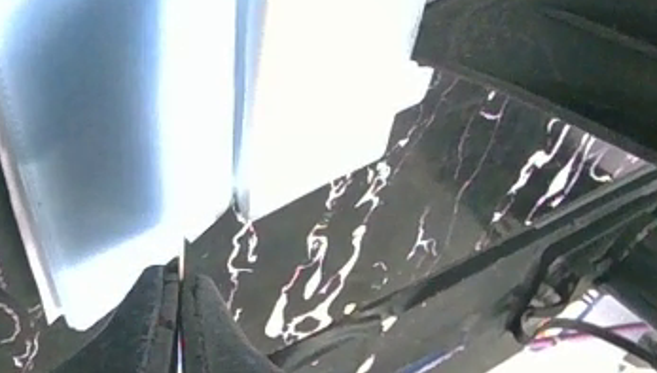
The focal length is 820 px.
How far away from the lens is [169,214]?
215mm

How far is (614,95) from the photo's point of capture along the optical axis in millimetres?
212

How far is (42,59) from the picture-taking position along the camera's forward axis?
0.16 m

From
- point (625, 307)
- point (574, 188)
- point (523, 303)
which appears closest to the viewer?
point (574, 188)

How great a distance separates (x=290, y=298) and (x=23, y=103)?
17.1 centimetres

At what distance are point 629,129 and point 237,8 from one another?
98mm

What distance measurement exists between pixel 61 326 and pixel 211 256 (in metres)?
0.05

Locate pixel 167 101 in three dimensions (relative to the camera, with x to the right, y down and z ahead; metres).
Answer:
(-0.038, -0.020, 0.188)

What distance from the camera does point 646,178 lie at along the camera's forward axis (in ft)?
1.68

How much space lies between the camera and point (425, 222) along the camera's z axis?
34.9 centimetres

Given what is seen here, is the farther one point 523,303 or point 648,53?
point 523,303

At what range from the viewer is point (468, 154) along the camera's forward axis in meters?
0.34

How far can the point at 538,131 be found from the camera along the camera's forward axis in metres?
0.37

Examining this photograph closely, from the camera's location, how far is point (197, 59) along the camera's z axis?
18.7 centimetres

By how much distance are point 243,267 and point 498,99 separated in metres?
0.12

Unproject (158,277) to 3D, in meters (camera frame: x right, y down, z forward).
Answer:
(-0.028, 0.015, 0.133)

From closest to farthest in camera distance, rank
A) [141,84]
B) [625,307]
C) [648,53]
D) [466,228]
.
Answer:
[141,84] → [648,53] → [466,228] → [625,307]

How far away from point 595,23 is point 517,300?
32.2 centimetres

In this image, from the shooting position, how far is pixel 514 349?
1.871 ft

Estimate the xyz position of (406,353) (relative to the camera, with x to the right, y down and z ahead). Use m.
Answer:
(0.038, 0.087, 0.439)

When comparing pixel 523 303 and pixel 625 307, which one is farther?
pixel 625 307

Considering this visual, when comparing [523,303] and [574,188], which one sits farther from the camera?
[523,303]

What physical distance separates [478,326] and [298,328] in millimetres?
184
